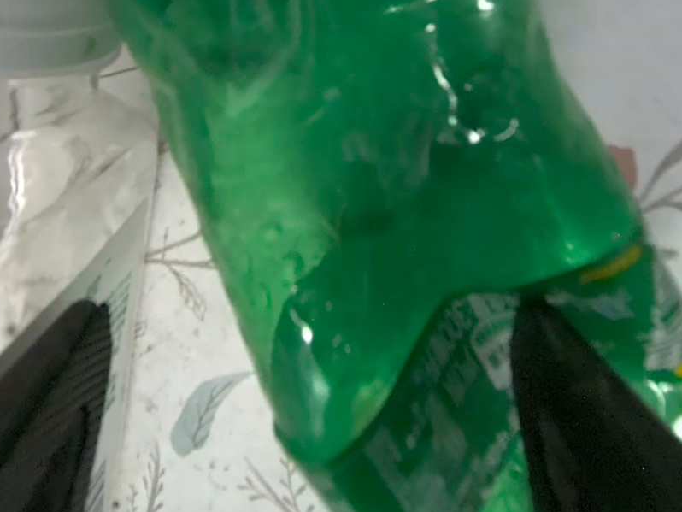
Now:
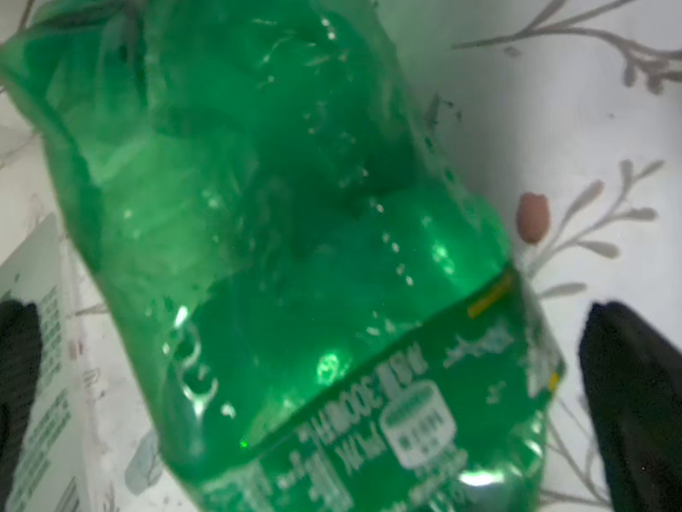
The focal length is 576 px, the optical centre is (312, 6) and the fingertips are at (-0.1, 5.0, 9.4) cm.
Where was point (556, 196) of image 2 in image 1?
[645, 149]
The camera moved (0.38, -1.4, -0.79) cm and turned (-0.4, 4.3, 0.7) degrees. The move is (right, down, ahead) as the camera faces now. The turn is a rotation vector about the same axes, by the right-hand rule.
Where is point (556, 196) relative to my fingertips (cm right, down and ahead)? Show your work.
In image 1: (645, 149)
Lens distortion: small
Corrected for the turn = (645, 149) rotated by (0.4, -4.3, -0.7) degrees = (591, 136)
Shift in y = 136 - 196 = -60 px
Pixels from centre = 136 - 6 = 130 px
Depth = (focal length * move down - pixels from centre * move ahead) / shift = (576 * (-1.4) - 130 * (-0.79)) / (-60) = (-806.4 - (-102.7)) / (-60) = -703.7 / (-60) = 11.7 cm
Right of the camera ≈ 5.0 cm
Down from the camera ≈ 3.6 cm
Offset = (right, down, depth) - fingertips = (5.0, 3.6, 11.7) - (-0.1, 5.0, 9.4) = (5.1, -1.4, 2.3) cm
Between the fingers? no
